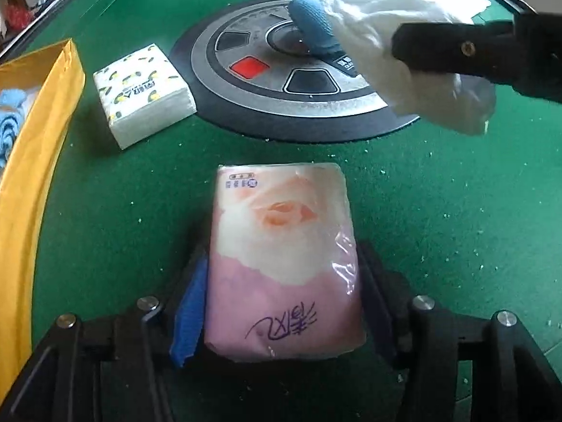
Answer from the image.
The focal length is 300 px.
Is this statement true or false: the lemon-print tissue pack located at <144, 95> is not to the left of the pink pack located at <284, 296>? Return JSON.
Answer: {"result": "false"}
Suppose the lemon-print tissue pack located at <144, 95> and the pink pack located at <284, 296> traded spots. Would the lemon-print tissue pack located at <144, 95> then be nearer the camera than the pink pack located at <284, 296>? Return JSON.
Answer: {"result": "yes"}
Once the image is turned upside down by a half-turn rotation, is the lemon-print tissue pack located at <144, 95> on the right or left of the pink pack located at <284, 296>? Return JSON.
Answer: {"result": "right"}
